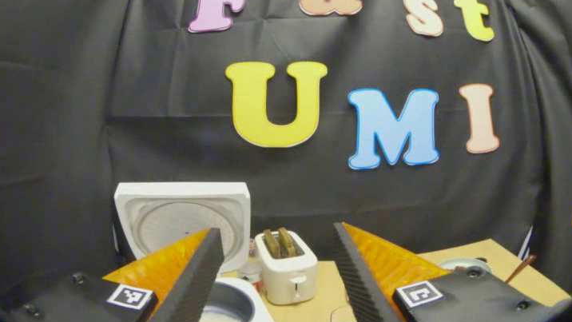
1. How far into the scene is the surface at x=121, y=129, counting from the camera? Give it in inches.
36.1 in.
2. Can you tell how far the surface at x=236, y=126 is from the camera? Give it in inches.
35.8 in.
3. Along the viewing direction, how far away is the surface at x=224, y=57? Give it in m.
0.892 m.
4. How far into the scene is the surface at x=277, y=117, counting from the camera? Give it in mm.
912 mm.
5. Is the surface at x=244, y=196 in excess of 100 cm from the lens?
No.
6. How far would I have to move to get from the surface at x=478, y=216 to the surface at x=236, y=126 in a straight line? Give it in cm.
116.4 cm.
